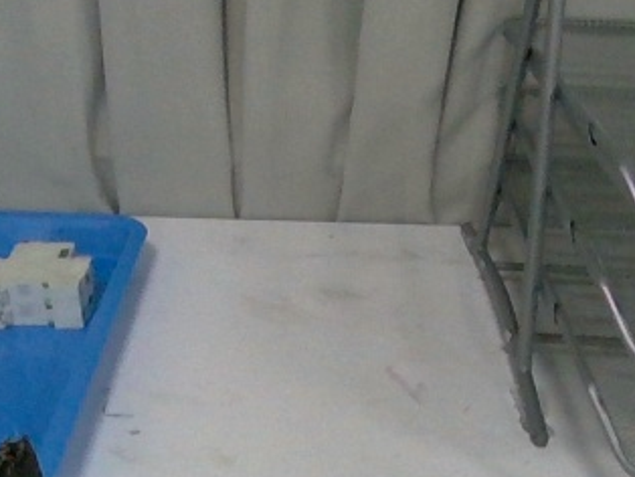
Between the white component at column 35, row 288 and the point at column 213, row 96, how far is it?

about 21.5 centimetres

Tell me the distance between the point at column 490, row 65 and the point at column 399, row 65.

about 7.4 centimetres

From where this photo was taken, how far away is the point at column 490, row 65?

about 66.3 centimetres

Camera-to-white component at column 35, row 288 range?

about 56.5 centimetres

